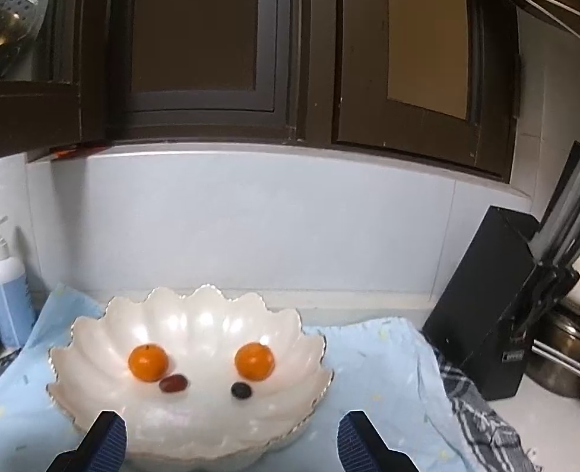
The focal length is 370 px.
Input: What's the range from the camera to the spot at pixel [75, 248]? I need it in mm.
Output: 426
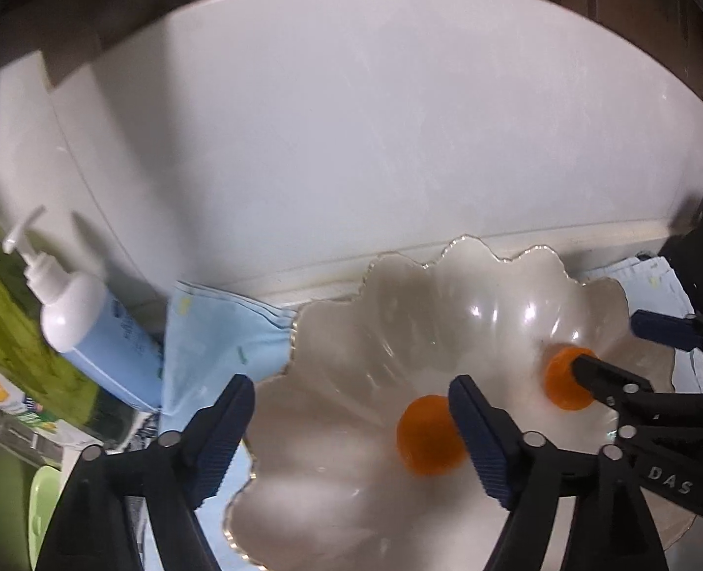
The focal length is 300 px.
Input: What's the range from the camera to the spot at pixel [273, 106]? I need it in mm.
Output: 131
